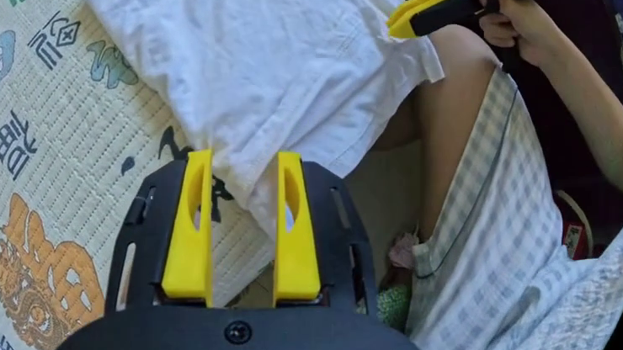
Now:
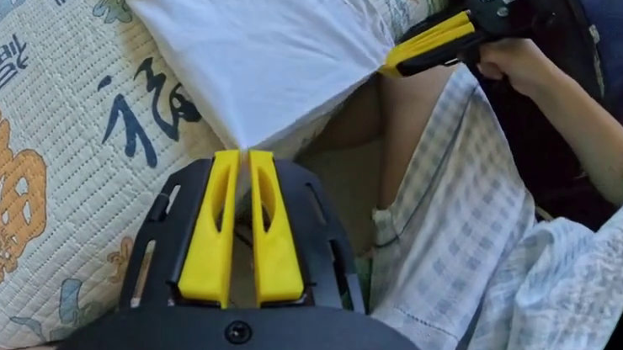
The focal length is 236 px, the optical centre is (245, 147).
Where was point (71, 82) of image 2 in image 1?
[90, 167]
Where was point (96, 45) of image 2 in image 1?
[106, 120]
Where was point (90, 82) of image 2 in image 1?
[112, 166]
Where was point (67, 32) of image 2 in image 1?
[69, 104]
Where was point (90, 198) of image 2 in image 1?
hidden
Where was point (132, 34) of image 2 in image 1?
[143, 100]
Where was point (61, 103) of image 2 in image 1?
[86, 192]
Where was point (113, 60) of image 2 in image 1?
[129, 136]
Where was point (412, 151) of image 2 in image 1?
[451, 182]
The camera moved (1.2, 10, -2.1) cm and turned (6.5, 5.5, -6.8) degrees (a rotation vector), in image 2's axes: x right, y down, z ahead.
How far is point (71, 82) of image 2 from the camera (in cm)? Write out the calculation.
Same point in image 1: (90, 167)
Lens distortion: too large to triangulate
Estimated depth ~ 22.4 cm
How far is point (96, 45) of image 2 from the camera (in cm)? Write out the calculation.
Same point in image 1: (106, 120)
Lens distortion: too large to triangulate
Estimated depth ~ 23.8 cm
